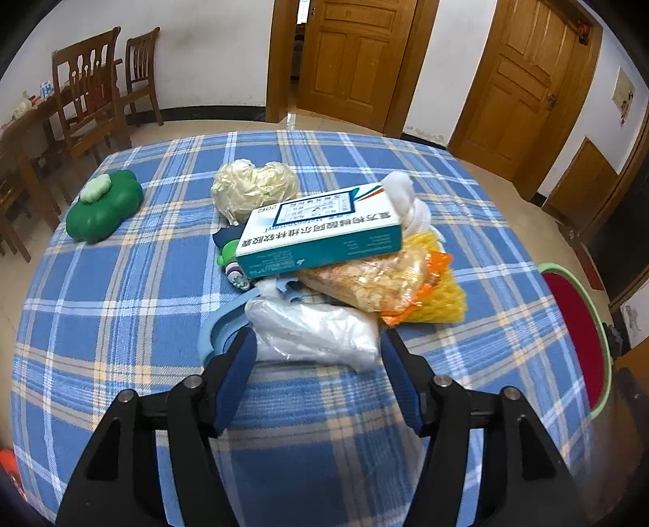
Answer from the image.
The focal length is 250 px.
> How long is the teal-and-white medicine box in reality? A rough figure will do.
87 mm.
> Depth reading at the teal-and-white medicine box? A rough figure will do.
124 mm.
